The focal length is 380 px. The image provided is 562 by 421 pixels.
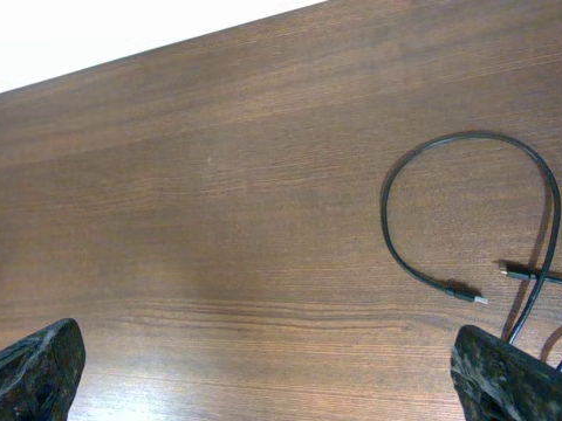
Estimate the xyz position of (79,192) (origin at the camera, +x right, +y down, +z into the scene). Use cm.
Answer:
(-32.1, -2.9, 59.3)

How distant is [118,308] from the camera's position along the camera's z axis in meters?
0.537

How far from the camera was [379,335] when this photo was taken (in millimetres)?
424

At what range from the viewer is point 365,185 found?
453 millimetres

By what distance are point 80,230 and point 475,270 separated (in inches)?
21.55

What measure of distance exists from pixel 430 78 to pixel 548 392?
0.443 m

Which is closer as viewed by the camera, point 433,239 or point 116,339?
point 433,239

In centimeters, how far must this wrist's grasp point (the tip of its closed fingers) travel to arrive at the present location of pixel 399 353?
36.6

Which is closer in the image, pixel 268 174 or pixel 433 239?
pixel 433 239

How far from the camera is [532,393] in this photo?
0.229ft

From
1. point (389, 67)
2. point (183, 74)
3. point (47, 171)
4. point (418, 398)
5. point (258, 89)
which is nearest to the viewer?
point (418, 398)

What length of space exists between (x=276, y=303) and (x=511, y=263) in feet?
0.849

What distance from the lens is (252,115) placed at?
1.687 feet

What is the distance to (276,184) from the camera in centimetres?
48.9

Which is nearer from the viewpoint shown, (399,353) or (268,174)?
(399,353)

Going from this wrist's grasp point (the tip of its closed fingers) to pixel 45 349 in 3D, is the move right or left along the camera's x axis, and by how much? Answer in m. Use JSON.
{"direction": "left", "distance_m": 0.046}

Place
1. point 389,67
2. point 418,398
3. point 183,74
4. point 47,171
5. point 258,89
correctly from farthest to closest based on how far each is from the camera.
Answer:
1. point 47,171
2. point 183,74
3. point 258,89
4. point 389,67
5. point 418,398

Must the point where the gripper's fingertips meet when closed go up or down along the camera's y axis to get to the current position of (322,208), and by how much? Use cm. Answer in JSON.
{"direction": "up", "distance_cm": 3.7}

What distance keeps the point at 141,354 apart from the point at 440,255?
0.407 metres

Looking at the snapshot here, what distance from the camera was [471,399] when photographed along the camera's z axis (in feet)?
0.295

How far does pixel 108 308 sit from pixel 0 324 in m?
0.223

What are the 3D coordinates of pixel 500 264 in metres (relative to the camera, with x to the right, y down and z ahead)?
(0.227, 0.056, 0.397)

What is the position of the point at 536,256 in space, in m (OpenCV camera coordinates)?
(0.259, 0.047, 0.388)

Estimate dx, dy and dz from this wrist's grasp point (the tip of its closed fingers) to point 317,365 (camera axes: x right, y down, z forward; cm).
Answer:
(4.5, 14.5, 34.5)

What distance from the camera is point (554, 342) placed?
0.373 metres

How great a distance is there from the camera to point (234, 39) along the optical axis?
540mm

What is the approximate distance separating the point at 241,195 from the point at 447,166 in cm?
25.1
